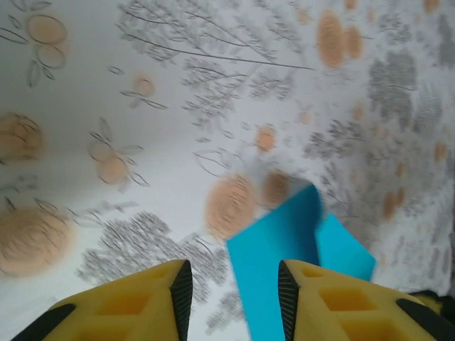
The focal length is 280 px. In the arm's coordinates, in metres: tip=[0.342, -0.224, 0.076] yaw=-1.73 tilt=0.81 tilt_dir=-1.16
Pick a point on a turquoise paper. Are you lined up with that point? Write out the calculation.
Turquoise paper: pixel (293, 232)
Spot straight below the gripper: (152, 234)
Error right in the picture ≈ 0.116 m
Error up in the picture ≈ -0.022 m
Picture right, in the arm's axes = (cos(yaw), sin(yaw)) = (cos(-1.73), sin(-1.73)) = (-0.159, -0.987)
Picture up, in the arm's axes = (-sin(yaw), cos(yaw)) = (0.987, -0.159)
Move = error right × picture right + error up × picture up = 0.116 × (-0.159, -0.987) + (-0.022) × (0.987, -0.159) = (-0.040, -0.111) m
Target = tip + move = (0.342, -0.224) + (-0.040, -0.111) = (0.302, -0.335) m
Length of the move = √((-0.040)² + (-0.111)²) = 0.118 m
Lined up (within 0.02 m)? 0.118 ≥ 0.02, so no
